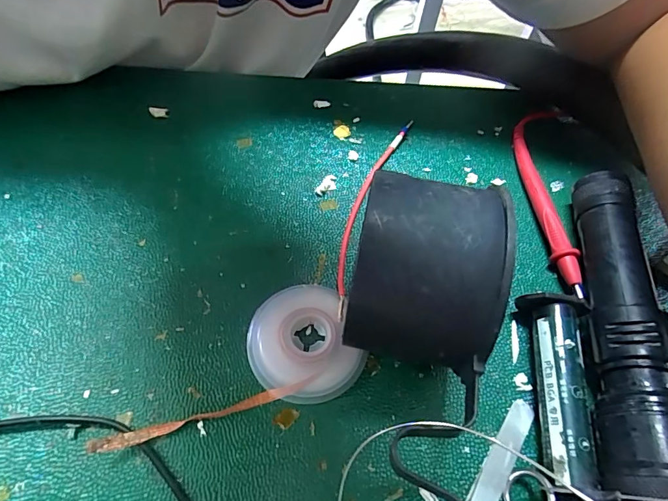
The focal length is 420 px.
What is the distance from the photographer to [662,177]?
0.17m

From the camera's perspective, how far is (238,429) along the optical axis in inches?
6.71

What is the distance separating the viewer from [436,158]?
0.828ft

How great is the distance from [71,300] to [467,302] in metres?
0.18

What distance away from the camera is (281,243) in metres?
0.22

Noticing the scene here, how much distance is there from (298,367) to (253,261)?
0.194 ft

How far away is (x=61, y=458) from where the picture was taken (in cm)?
16.2

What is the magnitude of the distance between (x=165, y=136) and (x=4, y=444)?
165 millimetres

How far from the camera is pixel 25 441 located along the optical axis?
0.16 meters

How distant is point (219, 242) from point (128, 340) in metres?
0.06

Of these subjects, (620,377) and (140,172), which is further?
(140,172)

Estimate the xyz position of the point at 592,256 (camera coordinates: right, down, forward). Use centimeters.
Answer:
(12.4, 0.3, 20.2)

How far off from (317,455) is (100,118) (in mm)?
221

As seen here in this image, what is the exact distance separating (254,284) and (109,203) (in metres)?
0.09

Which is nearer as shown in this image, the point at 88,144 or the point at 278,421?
the point at 278,421

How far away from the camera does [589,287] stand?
0.20 metres

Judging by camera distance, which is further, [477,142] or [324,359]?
[477,142]

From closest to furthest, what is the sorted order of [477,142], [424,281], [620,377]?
1. [424,281]
2. [620,377]
3. [477,142]

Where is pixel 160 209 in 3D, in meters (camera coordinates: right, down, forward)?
(-0.090, -0.021, 0.222)

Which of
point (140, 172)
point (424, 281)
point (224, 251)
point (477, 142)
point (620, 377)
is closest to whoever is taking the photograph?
point (424, 281)

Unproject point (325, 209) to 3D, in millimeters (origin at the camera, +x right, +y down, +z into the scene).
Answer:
(-5, -22, 228)

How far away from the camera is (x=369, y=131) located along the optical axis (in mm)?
258

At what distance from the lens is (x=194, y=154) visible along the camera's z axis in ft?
0.80
